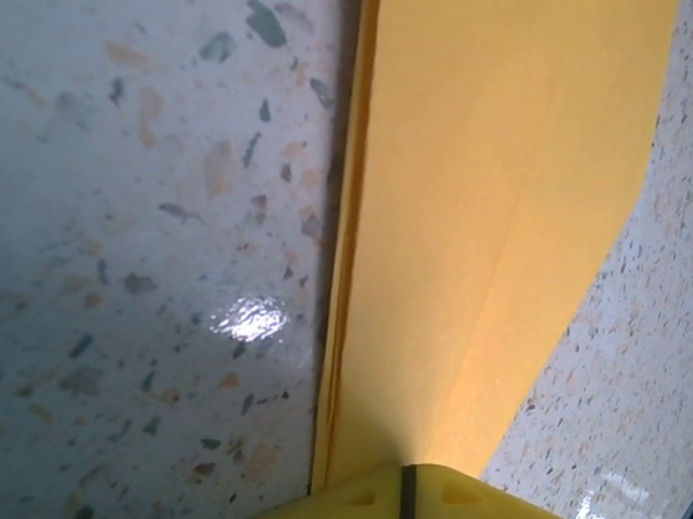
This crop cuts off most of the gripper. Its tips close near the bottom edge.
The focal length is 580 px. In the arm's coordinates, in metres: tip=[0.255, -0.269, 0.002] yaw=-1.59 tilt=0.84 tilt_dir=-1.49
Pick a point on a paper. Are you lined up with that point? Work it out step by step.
Paper: pixel (511, 59)
Spot straight below the gripper: (395, 488)
Gap right in the picture ≈ 0.025 m
Gap up in the picture ≈ 0.065 m
Picture right, in the arm's axes = (cos(yaw), sin(yaw)) = (cos(-1.59), sin(-1.59)) = (-0.019, -1.000)
Picture up, in the arm's axes = (-sin(yaw), cos(yaw)) = (1.000, -0.019)
Move = gap right × picture right + gap up × picture up = 0.025 × (-0.019, -1.000) + 0.065 × (1.000, -0.019) = (0.065, -0.026) m
New position = tip + move = (0.255, -0.269) + (0.065, -0.026) = (0.320, -0.295) m
Distance to move = √(0.065² + (-0.026)²) = 0.070 m
Lined up (within 0.02 m)? 0.070 ≥ 0.02, so no
